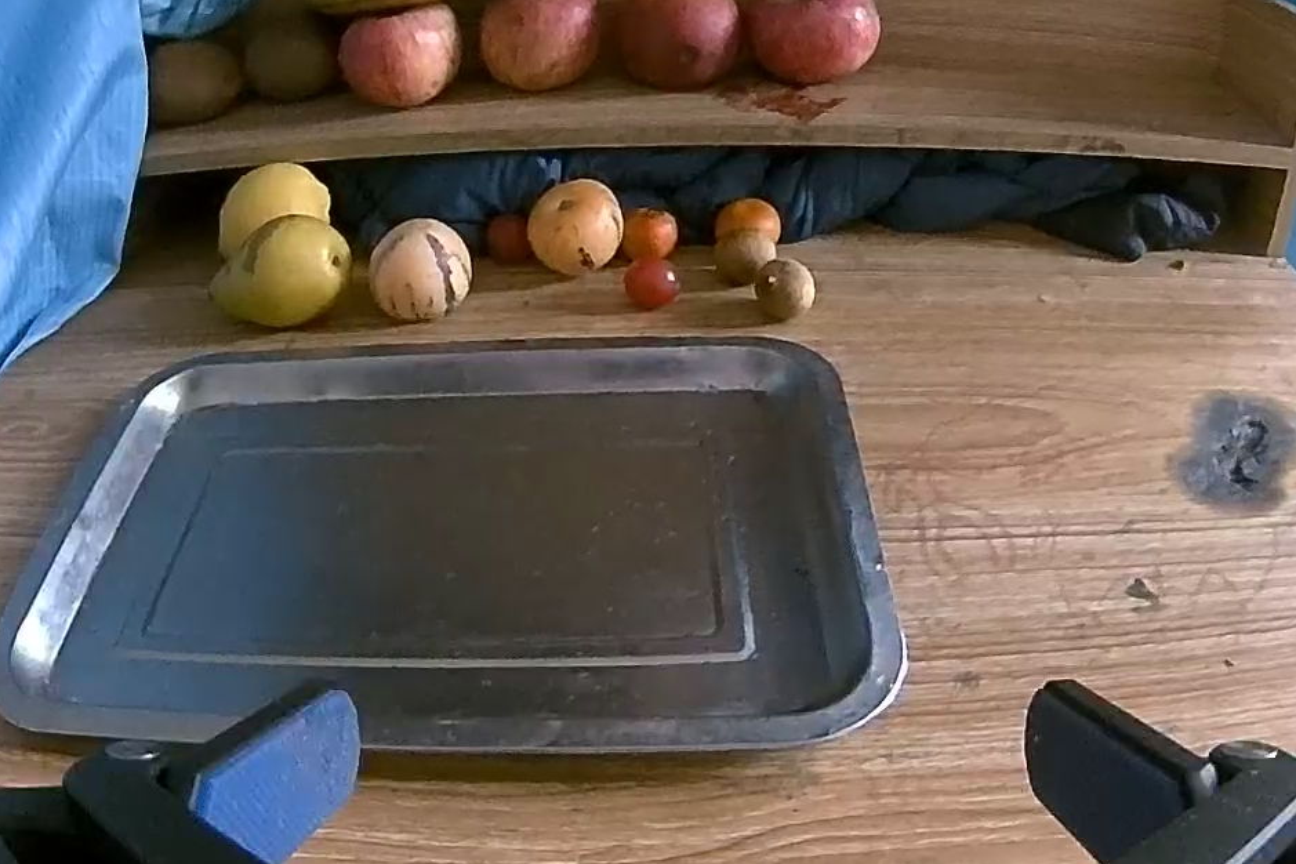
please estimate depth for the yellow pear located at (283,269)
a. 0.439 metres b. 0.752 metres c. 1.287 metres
a. 0.439 metres

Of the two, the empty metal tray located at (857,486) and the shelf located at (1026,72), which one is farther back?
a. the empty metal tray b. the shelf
b. the shelf

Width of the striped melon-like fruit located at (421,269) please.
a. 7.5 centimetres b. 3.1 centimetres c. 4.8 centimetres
c. 4.8 centimetres

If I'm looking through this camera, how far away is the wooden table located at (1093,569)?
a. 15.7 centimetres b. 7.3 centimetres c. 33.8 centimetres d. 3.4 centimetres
c. 33.8 centimetres

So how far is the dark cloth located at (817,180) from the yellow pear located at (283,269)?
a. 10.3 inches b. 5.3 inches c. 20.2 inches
a. 10.3 inches

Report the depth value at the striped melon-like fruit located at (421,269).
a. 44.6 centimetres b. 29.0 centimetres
a. 44.6 centimetres

